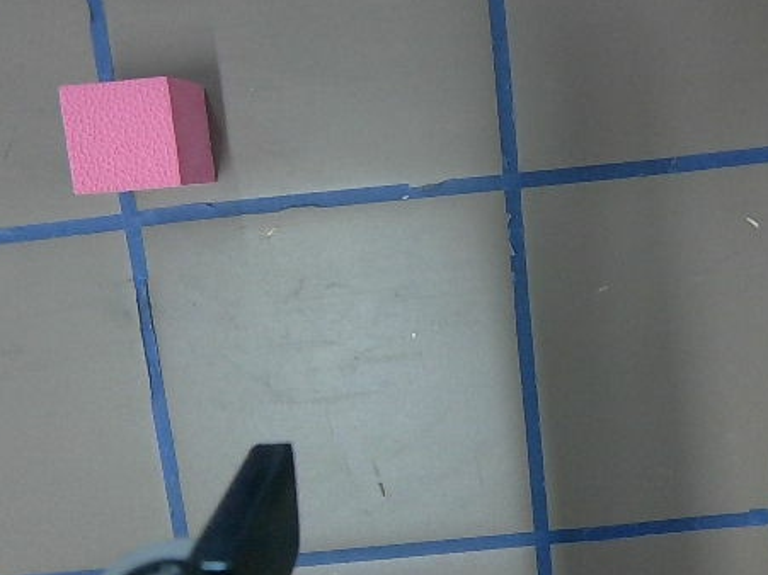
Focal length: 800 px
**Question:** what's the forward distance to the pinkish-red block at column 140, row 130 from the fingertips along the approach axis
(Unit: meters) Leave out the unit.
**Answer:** 0.285

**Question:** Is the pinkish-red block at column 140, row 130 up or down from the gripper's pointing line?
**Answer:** up

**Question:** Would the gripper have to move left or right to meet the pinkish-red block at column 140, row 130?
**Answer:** left

